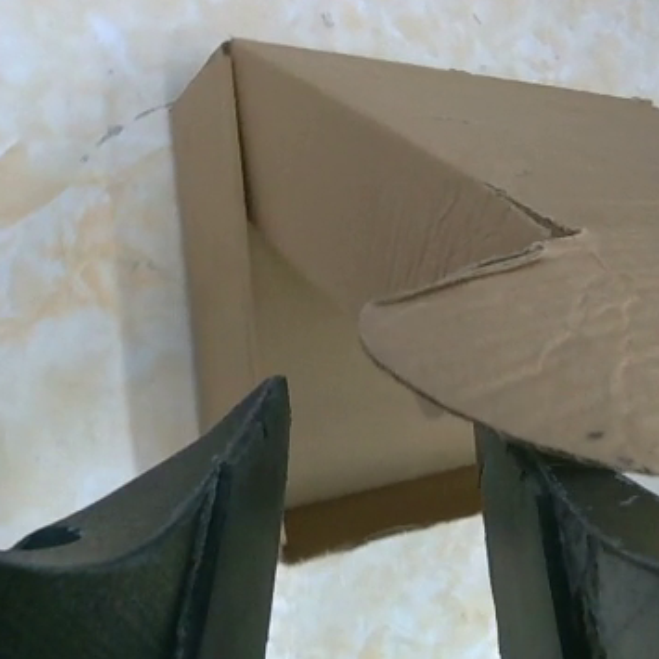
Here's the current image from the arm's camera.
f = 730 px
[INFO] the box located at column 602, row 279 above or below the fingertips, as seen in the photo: above
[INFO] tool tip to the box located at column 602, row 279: 5.1 centimeters
